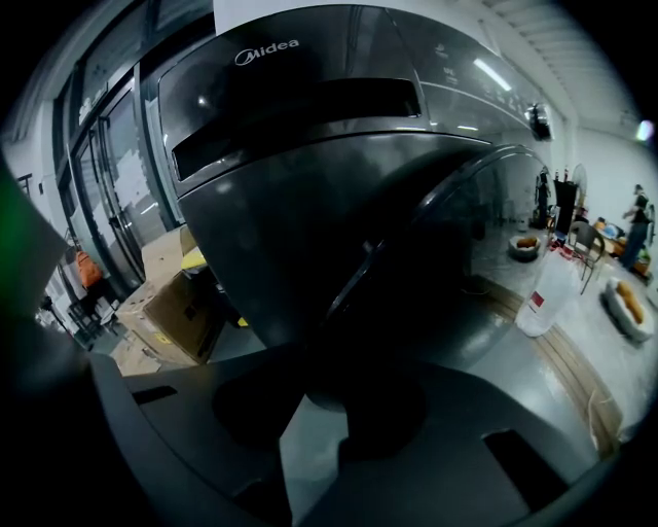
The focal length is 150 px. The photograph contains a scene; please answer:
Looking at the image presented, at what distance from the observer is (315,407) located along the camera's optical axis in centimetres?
46.6

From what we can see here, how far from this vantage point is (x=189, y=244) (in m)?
0.741

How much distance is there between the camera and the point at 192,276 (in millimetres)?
594

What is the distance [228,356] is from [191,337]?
0.752 feet

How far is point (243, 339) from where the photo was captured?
79.8 cm

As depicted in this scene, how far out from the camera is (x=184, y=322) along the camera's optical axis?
2.027 feet

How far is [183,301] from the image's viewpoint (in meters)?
0.648

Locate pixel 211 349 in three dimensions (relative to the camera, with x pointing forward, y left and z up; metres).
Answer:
(0.737, 0.676, -0.490)

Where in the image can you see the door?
(484, 238)

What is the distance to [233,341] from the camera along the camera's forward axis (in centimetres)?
79.0

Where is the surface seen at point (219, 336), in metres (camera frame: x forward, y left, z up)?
(0.836, 0.677, -0.442)

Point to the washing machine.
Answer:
[299,145]

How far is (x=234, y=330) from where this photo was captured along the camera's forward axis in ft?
2.823
